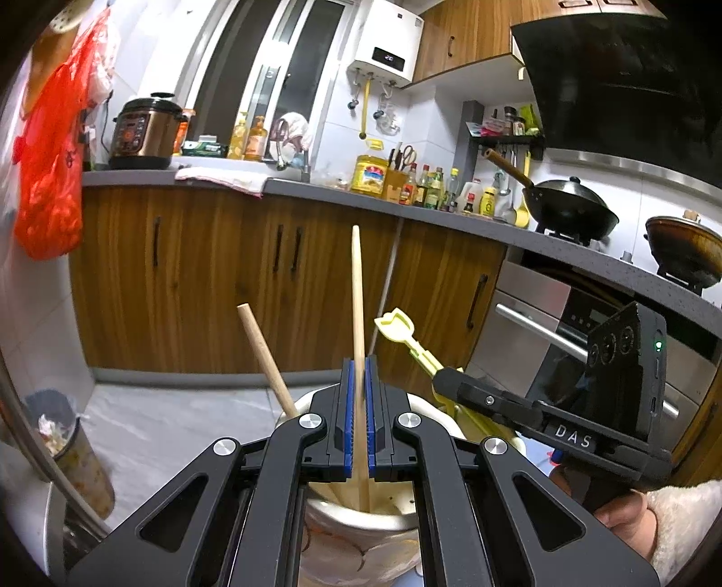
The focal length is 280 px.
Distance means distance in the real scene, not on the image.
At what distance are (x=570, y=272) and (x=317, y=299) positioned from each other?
804 millimetres

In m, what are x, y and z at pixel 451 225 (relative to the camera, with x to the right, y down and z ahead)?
(0.258, -0.209, 0.751)

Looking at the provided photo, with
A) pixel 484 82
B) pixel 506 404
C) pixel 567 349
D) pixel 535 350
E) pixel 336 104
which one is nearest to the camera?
pixel 506 404

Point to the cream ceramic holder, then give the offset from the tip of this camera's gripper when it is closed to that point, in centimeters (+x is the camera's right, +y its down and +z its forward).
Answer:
[361,519], offset (0.0, 3.6, -6.3)

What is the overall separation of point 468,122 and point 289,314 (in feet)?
4.326

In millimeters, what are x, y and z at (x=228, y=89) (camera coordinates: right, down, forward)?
(-730, -1146, 1070)

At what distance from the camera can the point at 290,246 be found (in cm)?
87.5

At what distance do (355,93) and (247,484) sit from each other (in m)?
1.661

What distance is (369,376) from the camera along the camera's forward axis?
10.6 centimetres

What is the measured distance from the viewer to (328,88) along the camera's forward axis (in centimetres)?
124.8

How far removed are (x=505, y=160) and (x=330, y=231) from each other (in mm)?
598

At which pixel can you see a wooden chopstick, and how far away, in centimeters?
[358, 294], 15.6 centimeters

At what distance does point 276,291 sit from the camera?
911mm

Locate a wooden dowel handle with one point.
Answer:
[266,357]

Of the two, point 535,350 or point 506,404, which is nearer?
point 506,404

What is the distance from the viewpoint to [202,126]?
1.089 metres

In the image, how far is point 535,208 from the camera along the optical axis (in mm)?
723

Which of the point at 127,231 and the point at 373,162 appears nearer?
the point at 127,231

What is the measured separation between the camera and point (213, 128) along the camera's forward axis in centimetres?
112.0

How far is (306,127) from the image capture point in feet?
3.463
